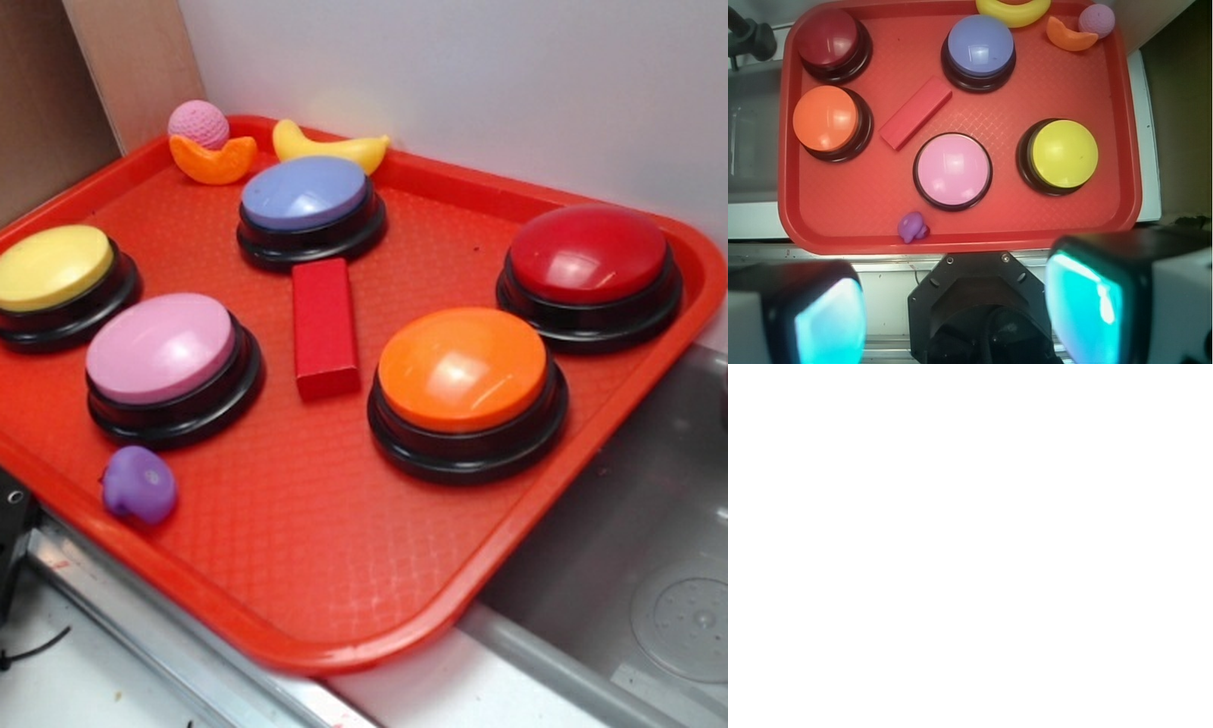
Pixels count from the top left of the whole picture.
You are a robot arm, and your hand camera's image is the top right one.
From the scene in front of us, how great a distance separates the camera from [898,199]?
28.3cm

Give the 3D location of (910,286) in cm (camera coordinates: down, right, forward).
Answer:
(11.3, -5.3, 27.8)

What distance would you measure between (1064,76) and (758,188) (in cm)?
39.3

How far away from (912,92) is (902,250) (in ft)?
0.596

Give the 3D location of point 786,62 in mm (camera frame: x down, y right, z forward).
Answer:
(-147, -203, 278)

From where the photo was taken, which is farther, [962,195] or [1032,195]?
[1032,195]

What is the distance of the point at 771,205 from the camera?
0.925ft

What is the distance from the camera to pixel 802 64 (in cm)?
28.8

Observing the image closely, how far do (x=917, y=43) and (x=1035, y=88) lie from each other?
0.153m

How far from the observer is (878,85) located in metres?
0.291

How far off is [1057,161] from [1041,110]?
76 mm

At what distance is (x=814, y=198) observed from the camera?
28.1 cm

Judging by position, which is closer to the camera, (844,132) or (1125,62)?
(844,132)

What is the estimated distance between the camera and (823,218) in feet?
0.917

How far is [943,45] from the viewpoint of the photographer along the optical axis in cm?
28.3

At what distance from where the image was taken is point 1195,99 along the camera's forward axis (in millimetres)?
239
